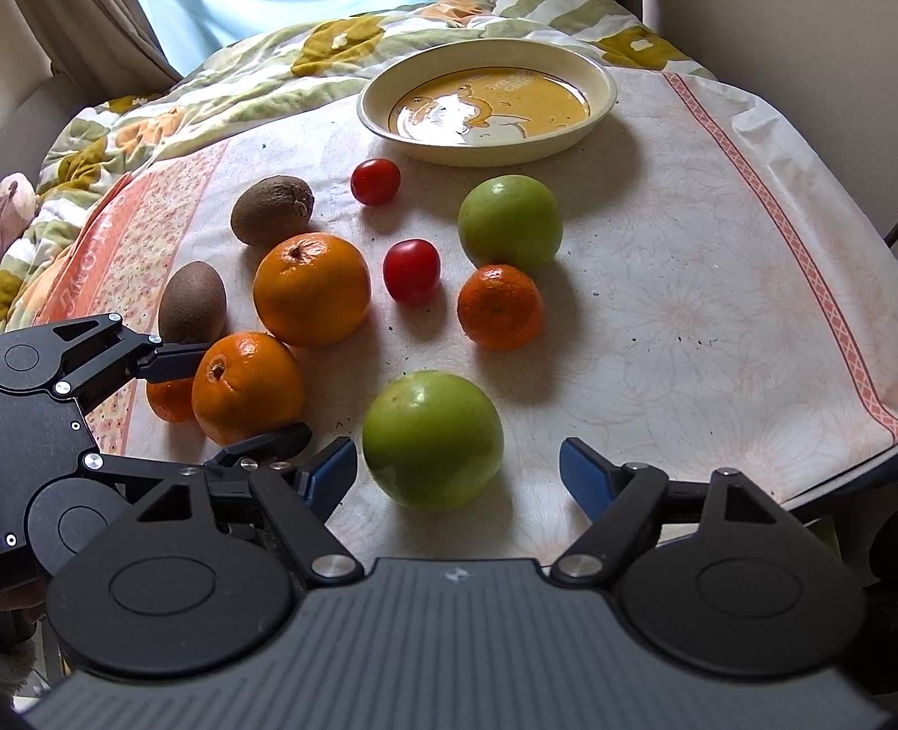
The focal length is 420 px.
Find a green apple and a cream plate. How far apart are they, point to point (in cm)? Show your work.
Green apple: at (431, 434), depth ≈ 12.7 cm
Cream plate: at (491, 102), depth ≈ 30.5 cm
Offset across the image ≈ 23.2 cm
Depth offset = 30.5 - 12.7 = 17.8 cm
Total distance = √(offset across the image² + depth offset²) = √(23.2² + 17.8²) = 29.2 cm
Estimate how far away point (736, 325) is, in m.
0.190
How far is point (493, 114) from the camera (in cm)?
29.5
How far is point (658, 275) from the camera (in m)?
0.212
